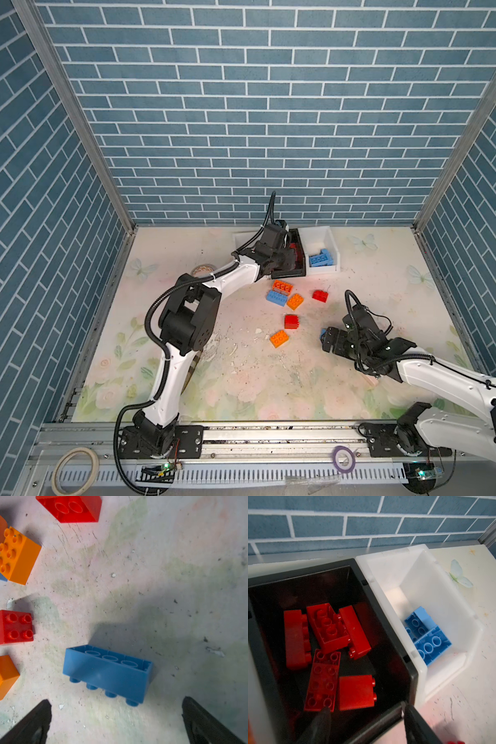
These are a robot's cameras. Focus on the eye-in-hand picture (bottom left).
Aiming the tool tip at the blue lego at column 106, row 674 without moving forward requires 5 mm left and 17 mm up.
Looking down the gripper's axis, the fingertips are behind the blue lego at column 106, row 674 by 9 mm.
